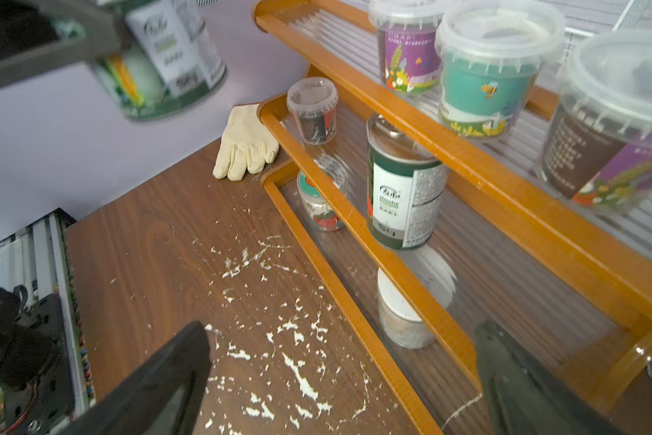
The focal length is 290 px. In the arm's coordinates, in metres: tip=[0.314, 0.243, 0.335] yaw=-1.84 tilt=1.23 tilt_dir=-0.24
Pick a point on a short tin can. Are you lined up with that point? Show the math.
Short tin can: at (406, 173)
Where the gripper would land if lowered vertically: (368, 434)
Error right in the picture ≈ 0.045 m
Error up in the picture ≈ 0.124 m
Picture right, in the arm's axes = (cos(yaw), sin(yaw)) = (cos(-1.84), sin(-1.84)) = (-0.266, -0.964)
Picture up, in the arm's axes = (-sin(yaw), cos(yaw)) = (0.964, -0.266)
Move = error right × picture right + error up × picture up = 0.045 × (-0.266, -0.964) + 0.124 × (0.964, -0.266) = (0.108, -0.076) m
Target = tip + move = (0.314, 0.243) + (0.108, -0.076) = (0.422, 0.167) m
Distance to move = √(0.108² + (-0.076)²) = 0.132 m
Lined up (within 0.02 m)? 0.132 ≥ 0.02, so no
